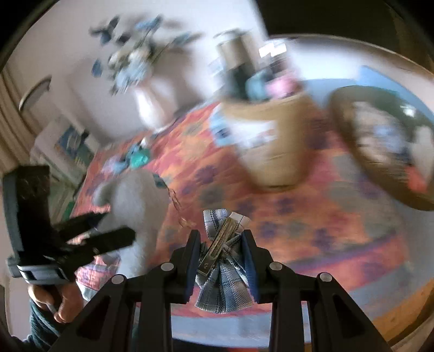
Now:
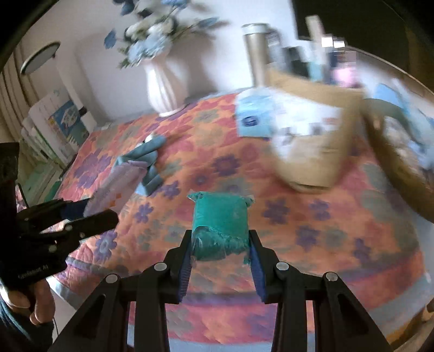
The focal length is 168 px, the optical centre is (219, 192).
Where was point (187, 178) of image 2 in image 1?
[177, 189]
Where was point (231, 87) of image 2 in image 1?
[215, 94]
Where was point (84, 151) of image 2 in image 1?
[92, 171]
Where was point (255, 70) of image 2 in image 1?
hidden
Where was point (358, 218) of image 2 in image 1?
[322, 210]
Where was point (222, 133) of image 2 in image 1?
[204, 145]
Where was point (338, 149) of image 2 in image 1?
[287, 153]
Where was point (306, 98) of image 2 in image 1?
[243, 119]
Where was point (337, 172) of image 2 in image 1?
[297, 170]
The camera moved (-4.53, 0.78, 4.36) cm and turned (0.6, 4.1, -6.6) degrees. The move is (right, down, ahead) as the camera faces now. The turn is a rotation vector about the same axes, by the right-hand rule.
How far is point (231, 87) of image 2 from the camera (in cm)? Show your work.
Match in image 1: (215, 94)
Lens distortion: too large to triangulate
Estimated depth ≈ 43.3 cm
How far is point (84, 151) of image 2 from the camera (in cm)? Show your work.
Match in image 1: (92, 171)
Lens distortion: too large to triangulate
Estimated depth ≈ 41.1 cm
